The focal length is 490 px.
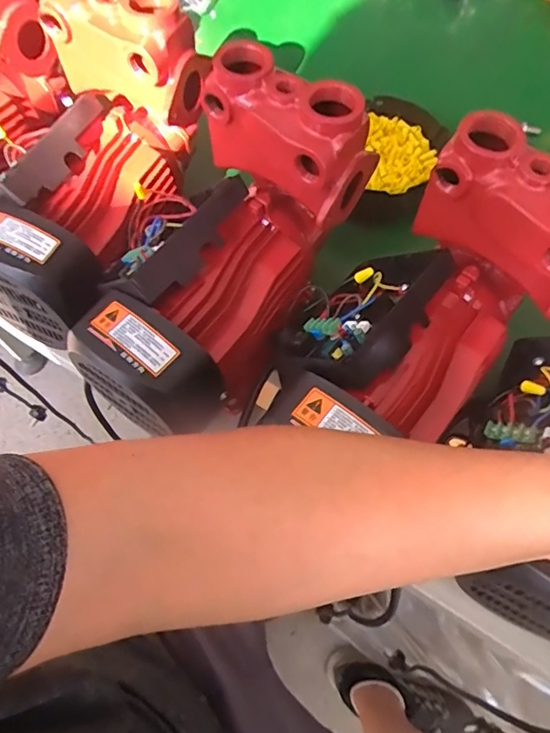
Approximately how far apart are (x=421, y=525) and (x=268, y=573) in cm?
7.1

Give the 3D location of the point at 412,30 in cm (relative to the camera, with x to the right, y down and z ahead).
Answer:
(20.9, -50.8, 76.8)

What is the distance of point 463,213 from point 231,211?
0.550ft

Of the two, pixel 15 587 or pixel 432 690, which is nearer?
pixel 15 587

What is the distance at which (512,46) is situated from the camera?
2.490 ft

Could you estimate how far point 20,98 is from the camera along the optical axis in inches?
18.82

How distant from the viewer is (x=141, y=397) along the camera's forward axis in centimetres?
34.3

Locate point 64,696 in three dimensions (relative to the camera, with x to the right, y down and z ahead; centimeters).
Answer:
(-11.6, 18.3, 26.5)

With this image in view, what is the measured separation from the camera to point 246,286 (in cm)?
38.3

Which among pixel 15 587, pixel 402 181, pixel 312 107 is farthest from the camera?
pixel 402 181

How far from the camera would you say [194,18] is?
2.255ft

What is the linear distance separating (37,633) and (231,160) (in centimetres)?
35.1

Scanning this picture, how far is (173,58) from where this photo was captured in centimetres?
38.2

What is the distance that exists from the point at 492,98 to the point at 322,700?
112.1cm

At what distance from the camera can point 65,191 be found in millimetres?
419

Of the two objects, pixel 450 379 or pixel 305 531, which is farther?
pixel 450 379

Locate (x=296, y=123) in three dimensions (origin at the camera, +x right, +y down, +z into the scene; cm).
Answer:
(1.5, -16.6, 34.4)

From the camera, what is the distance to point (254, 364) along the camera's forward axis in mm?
415

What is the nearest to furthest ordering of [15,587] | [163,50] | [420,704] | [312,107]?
[15,587] < [312,107] < [163,50] < [420,704]

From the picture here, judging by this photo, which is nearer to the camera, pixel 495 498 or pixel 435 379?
pixel 495 498

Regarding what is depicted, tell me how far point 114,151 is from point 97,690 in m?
0.410

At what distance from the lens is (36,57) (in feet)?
1.447

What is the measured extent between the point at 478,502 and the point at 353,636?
906 millimetres
